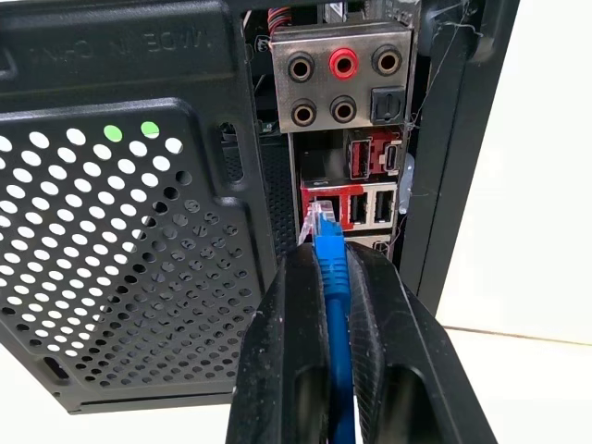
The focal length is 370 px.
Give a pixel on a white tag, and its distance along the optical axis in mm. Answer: I don't see the white tag anywhere in the frame.
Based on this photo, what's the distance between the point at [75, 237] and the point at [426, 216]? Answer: 117 mm
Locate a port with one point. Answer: [315, 194]
